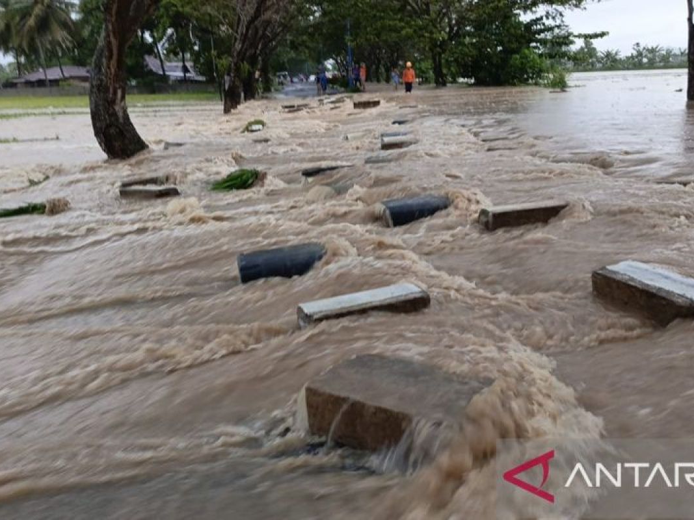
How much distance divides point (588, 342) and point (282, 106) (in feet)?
58.6

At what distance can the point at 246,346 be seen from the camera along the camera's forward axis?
1.91 meters

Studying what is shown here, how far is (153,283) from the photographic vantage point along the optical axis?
2.73m

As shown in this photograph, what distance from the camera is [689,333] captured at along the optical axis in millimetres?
1623

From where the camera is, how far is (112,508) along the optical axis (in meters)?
1.17

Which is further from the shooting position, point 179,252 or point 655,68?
point 655,68

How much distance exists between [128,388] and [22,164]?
6.88 meters

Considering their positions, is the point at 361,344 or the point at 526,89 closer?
the point at 361,344

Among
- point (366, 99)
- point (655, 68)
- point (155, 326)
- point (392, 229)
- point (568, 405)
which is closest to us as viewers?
point (568, 405)

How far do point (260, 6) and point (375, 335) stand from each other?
1478 centimetres

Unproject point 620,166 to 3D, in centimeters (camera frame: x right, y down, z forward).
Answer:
(180, -62, 423)

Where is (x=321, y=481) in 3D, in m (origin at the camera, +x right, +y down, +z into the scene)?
(-0.05, 0.41, 1.18)

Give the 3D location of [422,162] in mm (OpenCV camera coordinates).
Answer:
(601, -779, 5141)

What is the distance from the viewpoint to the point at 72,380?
5.94 ft

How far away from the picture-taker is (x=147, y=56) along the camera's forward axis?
48.1 metres

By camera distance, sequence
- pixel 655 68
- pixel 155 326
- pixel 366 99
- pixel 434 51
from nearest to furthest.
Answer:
pixel 155 326 < pixel 366 99 < pixel 434 51 < pixel 655 68

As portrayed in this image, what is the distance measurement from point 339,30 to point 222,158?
2380cm

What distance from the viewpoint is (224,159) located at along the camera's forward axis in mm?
6878

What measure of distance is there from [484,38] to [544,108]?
1320 cm

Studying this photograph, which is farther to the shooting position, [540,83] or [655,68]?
[655,68]

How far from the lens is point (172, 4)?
27102 millimetres

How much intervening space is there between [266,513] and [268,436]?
0.28 meters

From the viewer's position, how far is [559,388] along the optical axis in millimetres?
1439
